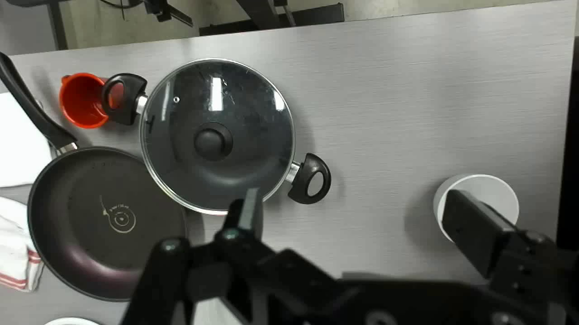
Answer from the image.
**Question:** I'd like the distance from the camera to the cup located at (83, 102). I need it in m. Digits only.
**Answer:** 0.600

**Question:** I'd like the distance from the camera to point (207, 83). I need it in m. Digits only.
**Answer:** 0.491

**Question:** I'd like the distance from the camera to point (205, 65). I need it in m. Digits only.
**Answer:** 0.492

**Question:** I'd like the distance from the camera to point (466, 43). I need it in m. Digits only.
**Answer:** 0.564

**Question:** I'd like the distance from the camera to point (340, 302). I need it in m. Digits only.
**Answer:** 0.078

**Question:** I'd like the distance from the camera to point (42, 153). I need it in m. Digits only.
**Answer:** 0.642

